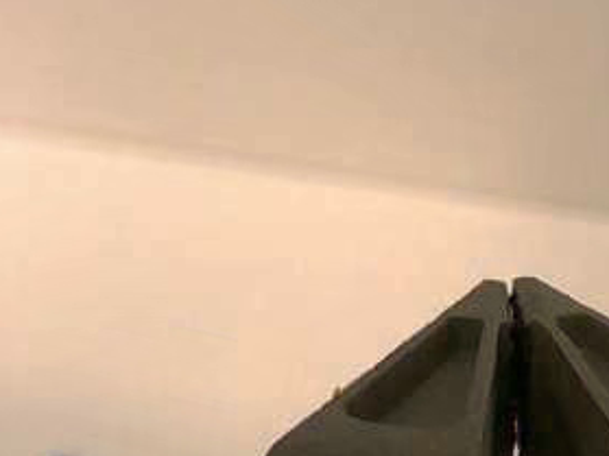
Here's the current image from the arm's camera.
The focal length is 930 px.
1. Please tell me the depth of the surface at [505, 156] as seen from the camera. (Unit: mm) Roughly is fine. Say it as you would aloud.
Six hundred forty-two millimetres
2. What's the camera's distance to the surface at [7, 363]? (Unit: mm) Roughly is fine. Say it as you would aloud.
Five hundred ninety-seven millimetres
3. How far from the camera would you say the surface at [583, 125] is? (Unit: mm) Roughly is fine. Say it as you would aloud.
Six hundred six millimetres
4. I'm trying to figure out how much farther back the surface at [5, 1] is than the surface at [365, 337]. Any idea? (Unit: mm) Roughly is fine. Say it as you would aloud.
One hundred twelve millimetres
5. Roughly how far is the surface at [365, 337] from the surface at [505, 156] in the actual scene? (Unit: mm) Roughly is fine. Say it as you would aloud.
One hundred sixty-seven millimetres
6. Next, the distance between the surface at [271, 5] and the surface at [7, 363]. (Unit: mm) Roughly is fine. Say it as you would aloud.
Two hundred seventy-seven millimetres
